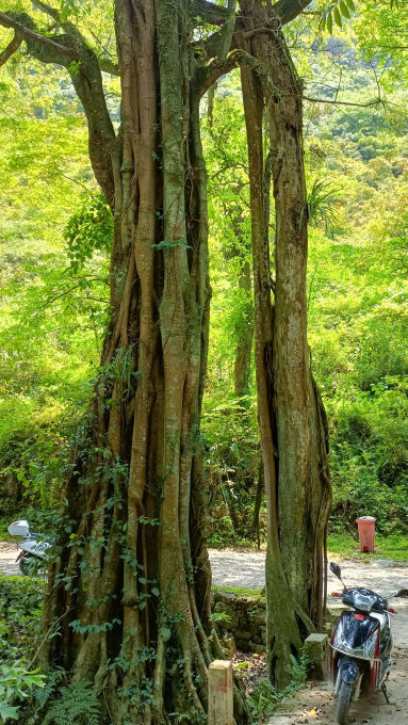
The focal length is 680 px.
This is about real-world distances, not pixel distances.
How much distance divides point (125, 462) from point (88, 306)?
3.45 meters

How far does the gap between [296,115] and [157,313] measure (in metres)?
2.69

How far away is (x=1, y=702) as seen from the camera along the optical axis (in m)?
3.33

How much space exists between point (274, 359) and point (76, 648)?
10.5 feet

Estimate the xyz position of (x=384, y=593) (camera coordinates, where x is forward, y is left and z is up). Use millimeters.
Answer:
(8028, -2112, -2697)

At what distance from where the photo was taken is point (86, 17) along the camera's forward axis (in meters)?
11.1

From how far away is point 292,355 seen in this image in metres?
6.75

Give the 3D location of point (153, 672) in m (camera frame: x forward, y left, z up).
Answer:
(5.24, 0.38, -2.33)

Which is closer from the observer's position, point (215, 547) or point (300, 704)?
point (300, 704)

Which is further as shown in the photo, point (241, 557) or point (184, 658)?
point (241, 557)

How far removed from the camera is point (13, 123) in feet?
37.3

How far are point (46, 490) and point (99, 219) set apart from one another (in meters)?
3.33

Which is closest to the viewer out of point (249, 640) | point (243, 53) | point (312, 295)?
point (243, 53)

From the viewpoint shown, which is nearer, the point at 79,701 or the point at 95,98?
the point at 79,701

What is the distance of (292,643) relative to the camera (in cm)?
635

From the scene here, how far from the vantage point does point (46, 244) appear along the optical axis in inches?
815

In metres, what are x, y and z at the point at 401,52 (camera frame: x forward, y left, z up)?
(10.30, -3.08, 4.84)

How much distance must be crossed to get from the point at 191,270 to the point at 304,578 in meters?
3.15

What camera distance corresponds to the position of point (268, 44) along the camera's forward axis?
688cm

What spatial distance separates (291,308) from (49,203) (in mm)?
8071

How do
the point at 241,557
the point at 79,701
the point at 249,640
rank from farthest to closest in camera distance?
the point at 241,557
the point at 249,640
the point at 79,701

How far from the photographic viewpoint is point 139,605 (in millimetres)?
5384

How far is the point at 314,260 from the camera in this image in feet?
49.8
